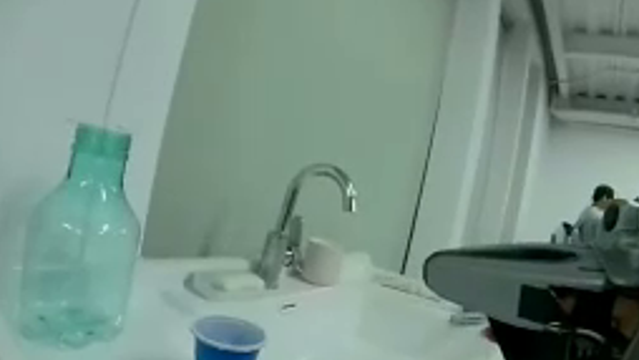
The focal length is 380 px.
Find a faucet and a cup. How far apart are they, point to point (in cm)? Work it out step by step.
Faucet: pixel (275, 253), depth ≈ 73.5 cm
Cup: pixel (227, 356), depth ≈ 31.6 cm
Gap in the image plane ≈ 3.2 cm
Depth gap = 73.5 - 31.6 = 41.9 cm
Total distance = √(gap in the image plane² + depth gap²) = √(3.2² + 41.9²) = 42.0 cm
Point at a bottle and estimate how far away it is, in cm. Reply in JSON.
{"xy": [81, 240], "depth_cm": 37.1}
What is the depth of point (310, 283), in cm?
83.7
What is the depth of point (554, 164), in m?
3.801
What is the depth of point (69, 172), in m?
0.376
